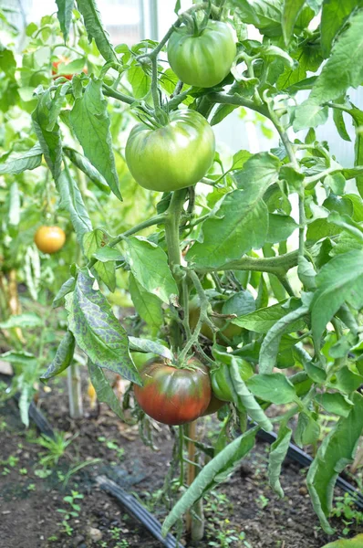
When the ripening dark red tomato located at (173,391) and the small weed located at (53,447) are compared by camera distance, the farther is the small weed.
The depth of the thick main stem located at (174,252) is 102.0 cm.
Judging by eye, the plant stem located at (259,264) is 97.1 cm from the camera.
From the viewpoint of this photo, the green leaf located at (96,132) is 93.4 cm away.
Along the camera's viewing axis, the large green tomato located at (171,152) is 88.8 cm out.
A straight line from the small weed located at (53,447) to the green leaf located at (96,132) would be 89.4 cm long.
